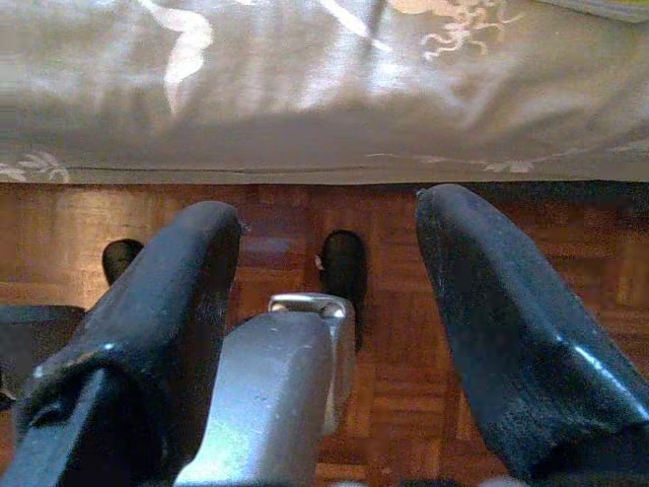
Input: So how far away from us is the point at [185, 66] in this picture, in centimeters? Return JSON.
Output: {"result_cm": 25}
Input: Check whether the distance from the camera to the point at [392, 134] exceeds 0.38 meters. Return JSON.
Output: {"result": false}
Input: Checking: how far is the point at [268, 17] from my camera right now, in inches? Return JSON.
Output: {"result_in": 9}
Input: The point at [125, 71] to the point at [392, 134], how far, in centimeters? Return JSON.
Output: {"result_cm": 18}
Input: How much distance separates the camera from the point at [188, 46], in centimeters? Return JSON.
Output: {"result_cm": 25}
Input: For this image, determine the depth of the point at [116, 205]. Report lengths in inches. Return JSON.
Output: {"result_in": 27}
